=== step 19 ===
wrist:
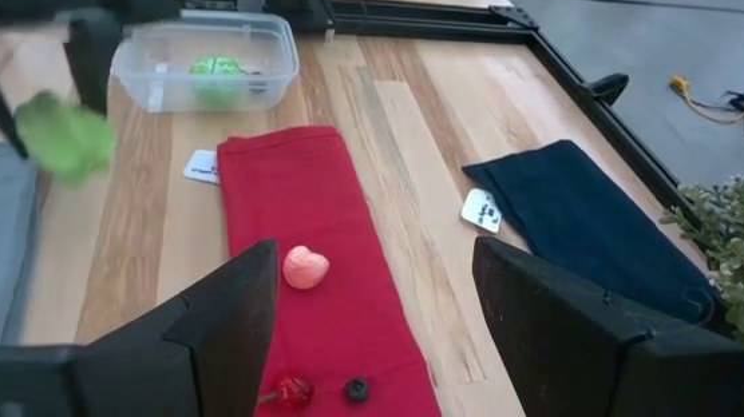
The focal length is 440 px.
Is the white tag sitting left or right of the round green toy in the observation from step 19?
right
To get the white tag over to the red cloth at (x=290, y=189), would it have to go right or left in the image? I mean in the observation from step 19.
left
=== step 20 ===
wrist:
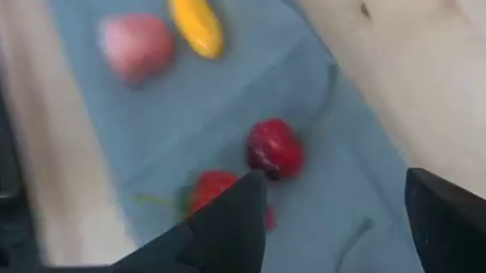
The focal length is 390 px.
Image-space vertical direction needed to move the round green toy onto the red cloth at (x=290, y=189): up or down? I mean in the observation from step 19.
down
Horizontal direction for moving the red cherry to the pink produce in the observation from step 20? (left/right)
left
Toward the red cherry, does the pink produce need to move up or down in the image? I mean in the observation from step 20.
down
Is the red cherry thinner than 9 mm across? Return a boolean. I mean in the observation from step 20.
false
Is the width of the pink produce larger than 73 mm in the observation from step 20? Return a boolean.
false
